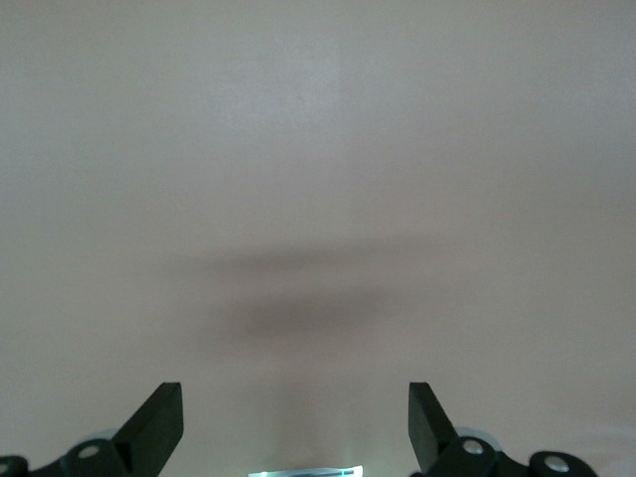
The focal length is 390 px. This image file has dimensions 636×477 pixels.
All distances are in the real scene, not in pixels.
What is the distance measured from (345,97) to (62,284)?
498 millimetres

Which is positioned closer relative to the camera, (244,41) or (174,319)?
(244,41)

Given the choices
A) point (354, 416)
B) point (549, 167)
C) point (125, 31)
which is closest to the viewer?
point (125, 31)

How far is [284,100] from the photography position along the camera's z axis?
52.6 cm

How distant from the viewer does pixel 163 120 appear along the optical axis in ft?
1.723

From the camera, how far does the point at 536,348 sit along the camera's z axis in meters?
0.630

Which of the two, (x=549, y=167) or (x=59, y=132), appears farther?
(x=549, y=167)

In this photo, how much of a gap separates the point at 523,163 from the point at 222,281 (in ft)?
1.568

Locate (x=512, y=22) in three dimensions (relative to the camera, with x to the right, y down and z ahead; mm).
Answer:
(258, -297, 514)

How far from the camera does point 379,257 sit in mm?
583

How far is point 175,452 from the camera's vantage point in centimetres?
64.9

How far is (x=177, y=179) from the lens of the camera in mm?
544

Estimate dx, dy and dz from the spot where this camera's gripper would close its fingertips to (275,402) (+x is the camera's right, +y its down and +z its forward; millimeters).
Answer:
(-65, 202, 470)

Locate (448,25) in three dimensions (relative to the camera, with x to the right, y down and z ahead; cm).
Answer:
(17.1, -29.2, 51.2)

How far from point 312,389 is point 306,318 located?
0.126 meters

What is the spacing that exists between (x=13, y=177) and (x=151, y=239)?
204mm

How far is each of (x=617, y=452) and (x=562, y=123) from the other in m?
0.592

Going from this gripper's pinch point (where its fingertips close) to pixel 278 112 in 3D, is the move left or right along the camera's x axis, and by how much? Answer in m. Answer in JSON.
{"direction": "left", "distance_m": 0.048}

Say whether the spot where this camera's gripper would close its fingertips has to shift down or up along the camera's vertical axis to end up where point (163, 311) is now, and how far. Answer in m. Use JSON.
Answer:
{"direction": "down", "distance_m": 0.043}

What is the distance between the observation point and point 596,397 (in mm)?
657

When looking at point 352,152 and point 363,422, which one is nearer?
point 352,152

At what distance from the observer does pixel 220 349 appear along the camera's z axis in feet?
1.993

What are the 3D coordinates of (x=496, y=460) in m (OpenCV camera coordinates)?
(0.046, 0.057, 0.099)

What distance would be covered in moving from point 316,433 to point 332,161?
45.3 cm

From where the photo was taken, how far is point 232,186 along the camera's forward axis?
0.550m

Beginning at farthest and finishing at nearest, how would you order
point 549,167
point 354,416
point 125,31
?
point 354,416 > point 549,167 > point 125,31

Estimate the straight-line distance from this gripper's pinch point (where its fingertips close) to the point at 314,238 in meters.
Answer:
0.414
